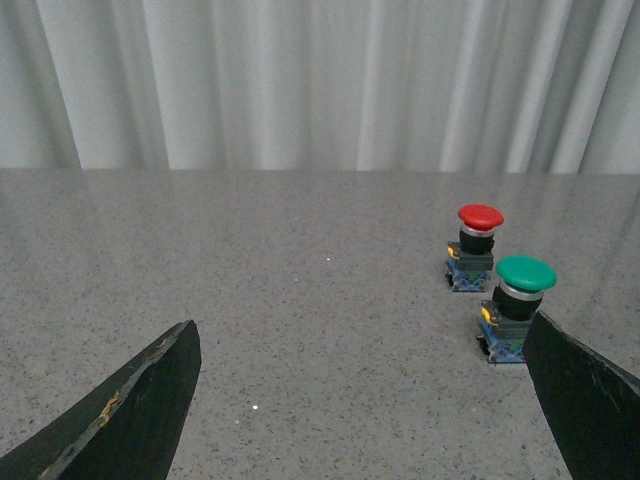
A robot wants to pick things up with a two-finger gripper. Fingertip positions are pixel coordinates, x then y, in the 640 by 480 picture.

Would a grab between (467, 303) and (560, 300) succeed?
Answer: Yes

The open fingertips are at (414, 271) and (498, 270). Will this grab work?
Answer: No

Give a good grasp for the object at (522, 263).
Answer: [[472, 291], [562, 318]]

